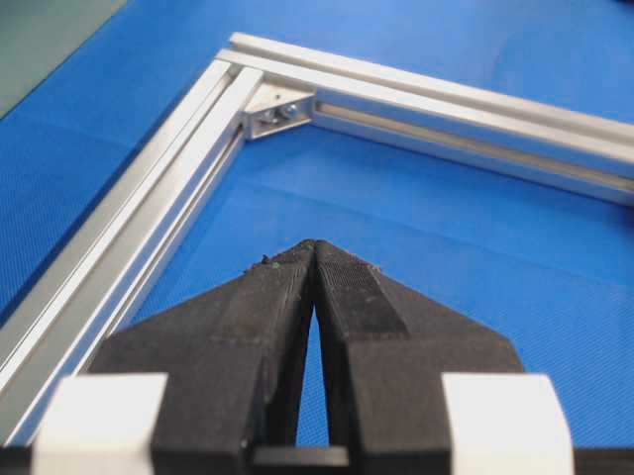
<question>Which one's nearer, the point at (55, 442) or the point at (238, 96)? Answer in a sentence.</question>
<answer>In the depth comparison of the point at (55, 442) and the point at (238, 96), the closer one is the point at (55, 442).</answer>
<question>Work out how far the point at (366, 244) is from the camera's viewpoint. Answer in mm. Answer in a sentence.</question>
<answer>The z-distance from the camera to the point at (366, 244) is 291 mm.</answer>
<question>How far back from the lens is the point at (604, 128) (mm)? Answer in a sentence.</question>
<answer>The point at (604, 128) lies at roughly 313 mm from the camera.</answer>
